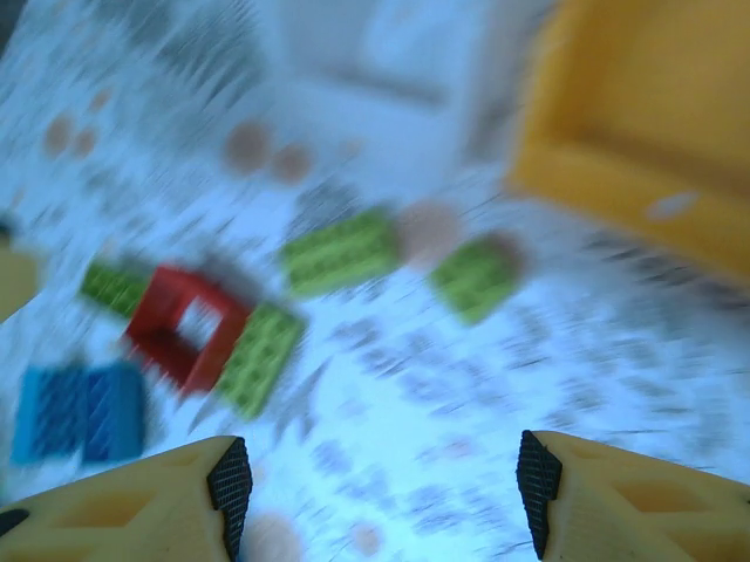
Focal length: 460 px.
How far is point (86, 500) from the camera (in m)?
0.067
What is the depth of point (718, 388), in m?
0.190
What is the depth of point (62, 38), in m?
0.425
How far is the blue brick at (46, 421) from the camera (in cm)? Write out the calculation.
Actual span ≈ 6.0 cm
Opposite edges: (45, 368), (47, 457)
Span in the image = √((47 - 45)² + (457 - 368)²) = 89 px
Depth = focal length · actual span / span in the image = 460 · 6.0 / 89 = 31.0 cm
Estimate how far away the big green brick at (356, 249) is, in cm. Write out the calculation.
Actual span ≈ 6.3 cm
Opposite edges: (288, 272), (395, 237)
Span in the image = √((395 - 288)² + (272 - 237)²) = 113 px
Depth = focal length · actual span / span in the image = 460 · 6.3 / 113 = 25.6 cm
